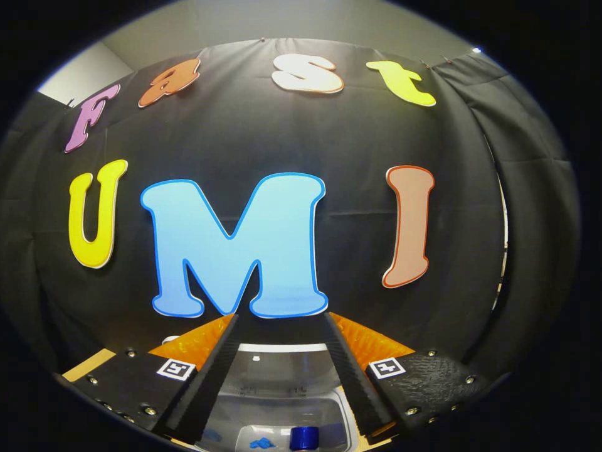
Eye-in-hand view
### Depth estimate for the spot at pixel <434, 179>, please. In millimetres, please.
404 mm.

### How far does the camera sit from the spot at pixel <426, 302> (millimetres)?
418 mm.

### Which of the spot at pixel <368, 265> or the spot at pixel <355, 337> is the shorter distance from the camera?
The spot at pixel <355, 337>.

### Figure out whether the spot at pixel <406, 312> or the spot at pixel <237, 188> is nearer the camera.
The spot at pixel <237, 188>.

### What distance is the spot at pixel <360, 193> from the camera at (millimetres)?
373 mm.

